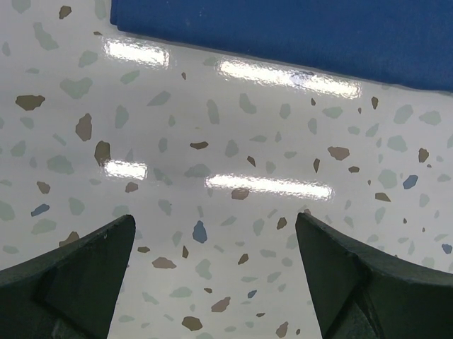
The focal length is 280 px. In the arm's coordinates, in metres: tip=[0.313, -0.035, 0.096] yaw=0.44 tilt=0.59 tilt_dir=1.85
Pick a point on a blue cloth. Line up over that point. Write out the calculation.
Blue cloth: at (391, 42)
Spot straight below the gripper: (209, 174)
Gap right in the picture: about 0.138 m
Gap up in the picture: about 0.105 m
Picture right, in the arm's axes = (cos(yaw), sin(yaw)) = (cos(0.44), sin(0.44)) = (0.905, 0.426)
Picture up, in the arm's axes = (-sin(yaw), cos(yaw)) = (-0.426, 0.905)
Move = gap right * picture right + gap up * picture up = 0.138 * (0.905, 0.426) + 0.105 * (-0.426, 0.905) = (0.080, 0.154) m
Goal = tip + move = (0.313, -0.035) + (0.080, 0.154) = (0.393, 0.119) m
Length of the move = sqrt(0.080^2 + 0.154^2) = 0.174 m
Lined up before moving (within 0.02 m)? 0.174 >= 0.02, so no
